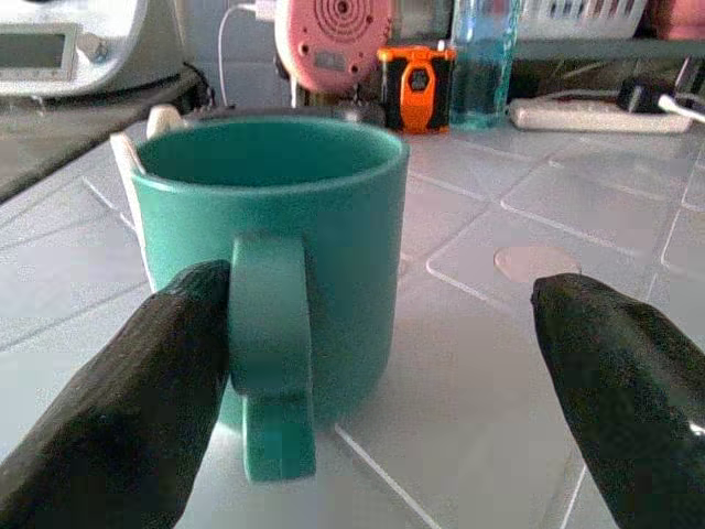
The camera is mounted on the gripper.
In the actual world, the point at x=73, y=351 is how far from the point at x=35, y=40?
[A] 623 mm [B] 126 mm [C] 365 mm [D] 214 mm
A
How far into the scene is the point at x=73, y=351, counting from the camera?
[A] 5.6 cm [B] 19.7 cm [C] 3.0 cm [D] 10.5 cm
B
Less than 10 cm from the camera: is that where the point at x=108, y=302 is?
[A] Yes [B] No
B
